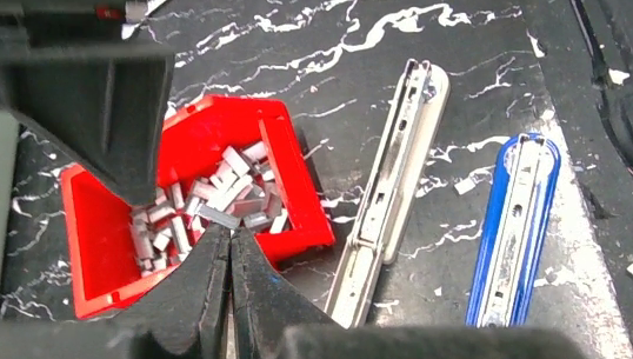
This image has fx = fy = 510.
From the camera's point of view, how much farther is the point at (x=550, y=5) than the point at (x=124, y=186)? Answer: About 7.3 inches
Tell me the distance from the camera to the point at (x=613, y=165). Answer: About 14.0 inches
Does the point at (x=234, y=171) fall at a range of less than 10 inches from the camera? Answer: No
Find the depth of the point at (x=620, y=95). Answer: About 14.4 inches
